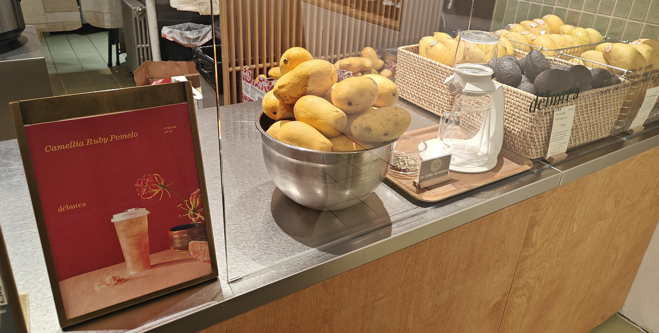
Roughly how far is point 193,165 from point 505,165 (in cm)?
73

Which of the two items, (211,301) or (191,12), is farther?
(191,12)

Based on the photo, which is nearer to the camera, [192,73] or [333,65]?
[333,65]

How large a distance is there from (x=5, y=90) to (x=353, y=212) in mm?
2029

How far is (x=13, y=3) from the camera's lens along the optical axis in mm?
1966

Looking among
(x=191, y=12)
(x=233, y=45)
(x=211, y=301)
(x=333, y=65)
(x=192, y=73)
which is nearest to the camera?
(x=211, y=301)

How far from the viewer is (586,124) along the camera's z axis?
3.60 feet

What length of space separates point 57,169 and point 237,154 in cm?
51

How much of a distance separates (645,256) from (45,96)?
274 centimetres

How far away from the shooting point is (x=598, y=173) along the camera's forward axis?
1144 mm

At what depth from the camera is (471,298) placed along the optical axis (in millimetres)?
1036

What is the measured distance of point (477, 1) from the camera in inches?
47.4

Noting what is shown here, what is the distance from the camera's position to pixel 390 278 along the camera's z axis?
0.82 m

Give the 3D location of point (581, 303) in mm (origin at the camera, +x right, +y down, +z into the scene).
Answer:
(857, 465, 1478)

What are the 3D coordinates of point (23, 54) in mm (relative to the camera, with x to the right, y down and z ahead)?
(-1450, -533, 2061)

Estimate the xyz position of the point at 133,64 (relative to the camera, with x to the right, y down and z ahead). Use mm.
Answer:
(-2120, -1100, 4688)

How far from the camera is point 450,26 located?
1052 mm

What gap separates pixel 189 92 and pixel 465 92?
63 centimetres

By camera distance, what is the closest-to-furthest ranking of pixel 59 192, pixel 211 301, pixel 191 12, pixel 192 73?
pixel 59 192 → pixel 211 301 → pixel 192 73 → pixel 191 12

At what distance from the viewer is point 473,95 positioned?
96 centimetres

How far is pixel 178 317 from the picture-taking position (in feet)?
1.89

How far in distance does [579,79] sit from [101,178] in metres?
1.04

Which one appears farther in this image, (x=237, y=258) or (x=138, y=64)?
(x=138, y=64)
